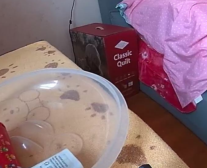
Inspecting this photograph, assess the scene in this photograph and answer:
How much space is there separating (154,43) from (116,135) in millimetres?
1153

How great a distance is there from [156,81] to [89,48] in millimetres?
533

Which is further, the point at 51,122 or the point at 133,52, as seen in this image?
the point at 133,52

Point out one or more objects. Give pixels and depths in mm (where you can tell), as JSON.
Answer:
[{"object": "red tube", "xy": [0, 153], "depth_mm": 151}, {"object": "clear bowl", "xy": [110, 89]}]

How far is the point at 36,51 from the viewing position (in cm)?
48.5

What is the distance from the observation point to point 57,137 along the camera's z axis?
20.5cm

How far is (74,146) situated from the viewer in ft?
0.625

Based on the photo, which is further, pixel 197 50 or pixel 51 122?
pixel 197 50

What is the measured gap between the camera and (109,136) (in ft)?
0.658

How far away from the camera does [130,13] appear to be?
1.389m

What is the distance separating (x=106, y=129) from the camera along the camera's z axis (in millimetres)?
212

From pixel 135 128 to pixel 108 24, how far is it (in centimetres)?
140.9

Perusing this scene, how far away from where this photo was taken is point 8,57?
481 mm

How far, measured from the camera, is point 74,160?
15.1cm

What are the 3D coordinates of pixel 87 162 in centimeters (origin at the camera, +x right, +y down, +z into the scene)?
(-1.4, 7.6, 17.1)

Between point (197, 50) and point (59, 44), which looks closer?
point (197, 50)

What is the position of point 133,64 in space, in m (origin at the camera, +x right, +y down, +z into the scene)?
(0.225, -0.148, 1.385)

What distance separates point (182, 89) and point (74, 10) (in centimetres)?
111.3
